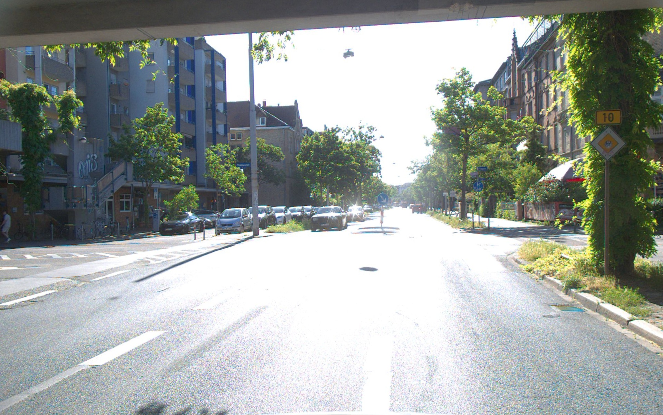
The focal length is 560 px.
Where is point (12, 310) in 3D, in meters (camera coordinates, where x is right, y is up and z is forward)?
(-5.32, -1.66, 9.16)

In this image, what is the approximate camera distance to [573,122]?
35.2 ft

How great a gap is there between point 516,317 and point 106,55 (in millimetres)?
8946

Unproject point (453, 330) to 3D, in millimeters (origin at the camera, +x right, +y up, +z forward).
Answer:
(1444, -1485, 6909)

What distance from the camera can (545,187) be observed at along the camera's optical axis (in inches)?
1319

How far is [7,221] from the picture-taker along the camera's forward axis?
103ft

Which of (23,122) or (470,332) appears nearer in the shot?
(470,332)

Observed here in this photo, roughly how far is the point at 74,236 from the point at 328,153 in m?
23.6

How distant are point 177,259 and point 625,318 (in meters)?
12.6

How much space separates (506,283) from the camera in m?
10.9

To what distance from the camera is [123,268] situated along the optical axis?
14.6 meters

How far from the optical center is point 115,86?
55.1 m

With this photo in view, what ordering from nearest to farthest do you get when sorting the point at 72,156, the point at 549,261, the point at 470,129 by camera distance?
the point at 549,261, the point at 72,156, the point at 470,129

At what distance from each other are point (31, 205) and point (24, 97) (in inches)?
234

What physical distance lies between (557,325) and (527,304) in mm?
1400

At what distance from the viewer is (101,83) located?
179 feet

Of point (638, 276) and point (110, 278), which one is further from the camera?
point (110, 278)

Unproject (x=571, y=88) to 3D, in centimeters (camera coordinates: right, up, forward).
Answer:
(436, 205, 1037)

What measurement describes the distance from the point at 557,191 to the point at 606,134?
22.8 metres

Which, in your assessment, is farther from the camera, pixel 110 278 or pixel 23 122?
pixel 23 122

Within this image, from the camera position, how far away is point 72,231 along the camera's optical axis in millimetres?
33159

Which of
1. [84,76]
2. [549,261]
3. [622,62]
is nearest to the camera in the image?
[622,62]

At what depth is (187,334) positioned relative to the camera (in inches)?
267
